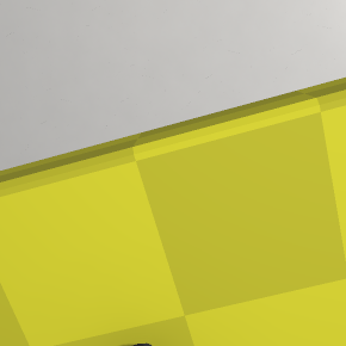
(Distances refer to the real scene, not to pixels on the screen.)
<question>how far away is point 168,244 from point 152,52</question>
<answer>Around 86.7 centimetres.</answer>
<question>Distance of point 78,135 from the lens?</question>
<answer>100.9 centimetres or so.</answer>
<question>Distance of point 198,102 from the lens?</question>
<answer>That's 97.8 centimetres.</answer>
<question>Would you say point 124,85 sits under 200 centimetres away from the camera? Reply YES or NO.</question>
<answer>YES</answer>
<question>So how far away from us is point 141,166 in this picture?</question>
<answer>Maybe 13.2 centimetres.</answer>
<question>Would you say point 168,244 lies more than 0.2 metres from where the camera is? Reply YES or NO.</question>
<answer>NO</answer>
